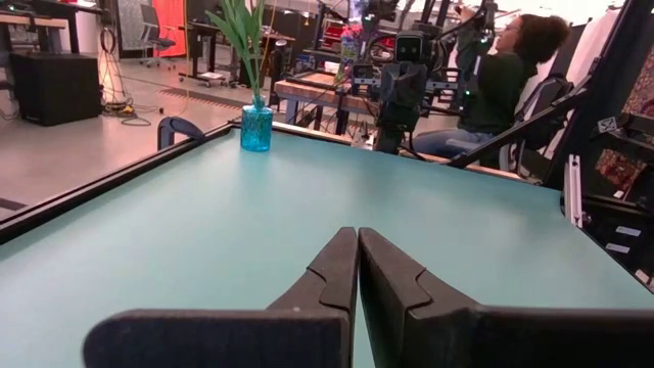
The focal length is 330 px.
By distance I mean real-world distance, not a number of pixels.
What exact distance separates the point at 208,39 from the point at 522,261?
19.937 feet

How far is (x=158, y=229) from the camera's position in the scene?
0.379 m

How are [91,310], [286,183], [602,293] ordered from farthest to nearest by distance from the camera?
[286,183] → [602,293] → [91,310]

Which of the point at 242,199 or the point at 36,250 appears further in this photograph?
the point at 242,199

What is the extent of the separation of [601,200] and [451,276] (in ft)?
1.846

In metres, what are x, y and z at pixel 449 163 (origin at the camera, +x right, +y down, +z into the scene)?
(0.272, -0.054, 0.751)

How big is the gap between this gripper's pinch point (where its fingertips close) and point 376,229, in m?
0.363

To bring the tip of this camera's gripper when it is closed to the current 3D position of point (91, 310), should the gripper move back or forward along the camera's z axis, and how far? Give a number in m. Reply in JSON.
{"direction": "forward", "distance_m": 0.156}

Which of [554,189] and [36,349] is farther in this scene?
[554,189]

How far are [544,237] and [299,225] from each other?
0.396 m

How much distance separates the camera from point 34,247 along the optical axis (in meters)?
0.319

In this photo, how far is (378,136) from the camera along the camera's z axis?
752mm

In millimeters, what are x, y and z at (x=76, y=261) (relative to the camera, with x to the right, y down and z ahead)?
(-241, 71, 312)

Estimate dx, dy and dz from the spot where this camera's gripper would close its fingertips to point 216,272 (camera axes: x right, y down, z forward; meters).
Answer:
(-0.124, 0.067, 0.223)

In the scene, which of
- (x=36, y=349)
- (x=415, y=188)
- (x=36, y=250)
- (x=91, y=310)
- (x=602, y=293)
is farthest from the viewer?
(x=415, y=188)

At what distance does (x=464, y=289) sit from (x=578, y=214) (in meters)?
0.412

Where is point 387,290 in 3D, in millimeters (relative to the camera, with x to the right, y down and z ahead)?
(13, 22, 71)

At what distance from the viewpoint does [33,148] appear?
2424mm

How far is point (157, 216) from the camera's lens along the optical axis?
0.405m

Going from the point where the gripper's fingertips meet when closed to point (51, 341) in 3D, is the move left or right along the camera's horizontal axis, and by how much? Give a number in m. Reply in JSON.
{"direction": "left", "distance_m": 0.211}

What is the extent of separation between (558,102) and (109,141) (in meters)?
3.155

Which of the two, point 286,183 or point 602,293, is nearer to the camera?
point 602,293

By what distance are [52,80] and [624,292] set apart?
3692 mm

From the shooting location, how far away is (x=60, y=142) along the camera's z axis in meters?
2.594

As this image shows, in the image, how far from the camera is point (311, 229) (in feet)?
1.436

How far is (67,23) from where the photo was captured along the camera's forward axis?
10.416ft

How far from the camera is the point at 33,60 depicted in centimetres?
258.5
